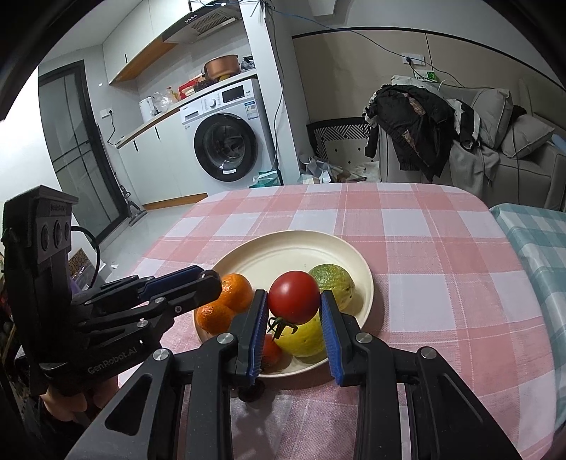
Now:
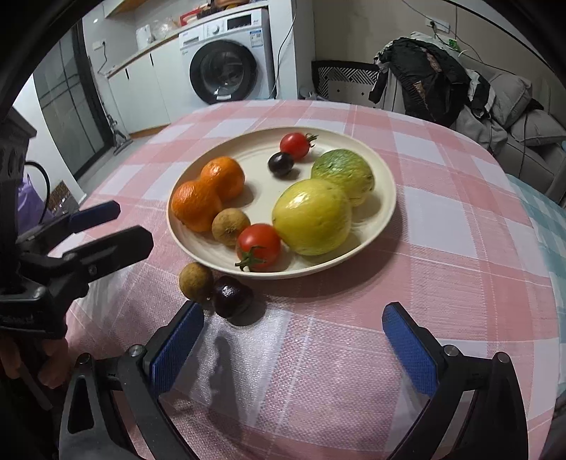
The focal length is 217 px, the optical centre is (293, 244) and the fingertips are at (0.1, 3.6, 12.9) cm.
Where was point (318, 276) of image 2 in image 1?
[312, 370]
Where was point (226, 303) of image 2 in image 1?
[246, 391]
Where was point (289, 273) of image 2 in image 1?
[289, 374]
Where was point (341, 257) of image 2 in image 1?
[324, 360]
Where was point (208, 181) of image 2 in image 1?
[223, 299]
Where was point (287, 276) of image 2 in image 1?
[288, 375]
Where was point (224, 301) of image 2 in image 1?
[244, 390]
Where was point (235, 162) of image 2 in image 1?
[242, 276]
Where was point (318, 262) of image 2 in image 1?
[309, 364]
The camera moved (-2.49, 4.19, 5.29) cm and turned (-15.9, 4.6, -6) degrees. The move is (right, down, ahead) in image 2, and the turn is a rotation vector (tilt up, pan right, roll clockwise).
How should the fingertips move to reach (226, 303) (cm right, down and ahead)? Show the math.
Match in image 1: (246, 391)
Lens distortion: too large to triangulate
Depth ≈ 12.9 cm
Right of the camera ≈ -4.2 cm
Down from the camera ≈ 3.7 cm
From the fingertips = (right, down, depth) - fingertips = (-4.2, 3.7, 12.9) - (0.1, 3.6, 12.9) = (-4.3, 0.1, 0.0) cm
Between the fingers? maybe
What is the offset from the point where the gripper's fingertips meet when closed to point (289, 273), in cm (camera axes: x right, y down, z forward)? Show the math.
Match in image 1: (289, 374)
Lens distortion: too large to triangulate
Depth ≈ 12.6 cm
Right of the camera = (x - centre x) * depth / focal length = (289 - 293) * 12.6 / 217 = -0.2 cm
Down from the camera = (y - centre y) * depth / focal length = (273 - 244) * 12.6 / 217 = 1.7 cm
From the fingertips = (right, down, depth) - fingertips = (-0.2, 1.7, 12.6) - (0.1, 3.6, 12.9) = (-0.3, -1.9, -0.3) cm
Between the fingers? no
